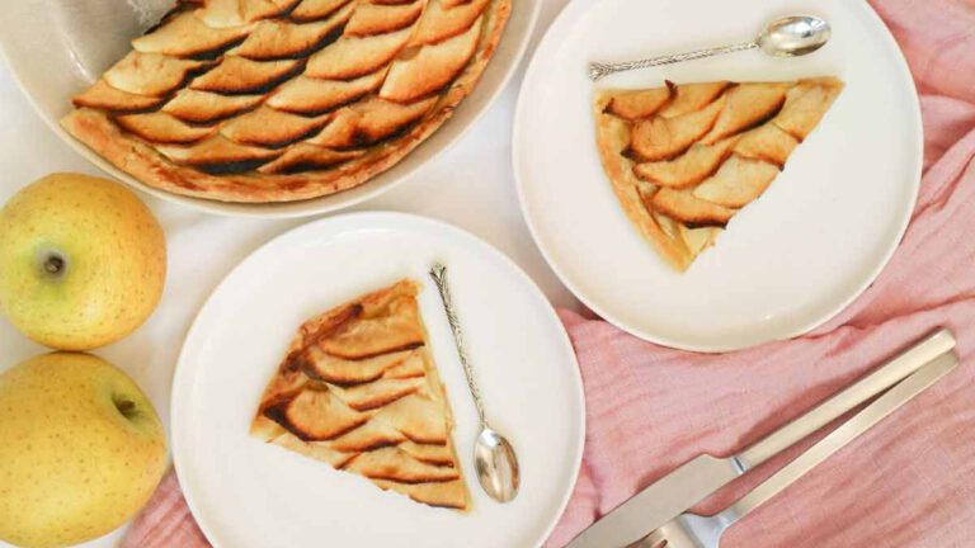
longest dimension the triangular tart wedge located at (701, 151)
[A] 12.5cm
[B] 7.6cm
[A] 12.5cm
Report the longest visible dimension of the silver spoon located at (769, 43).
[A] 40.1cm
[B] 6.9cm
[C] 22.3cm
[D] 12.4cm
[D] 12.4cm
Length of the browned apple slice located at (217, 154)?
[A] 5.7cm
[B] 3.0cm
[A] 5.7cm
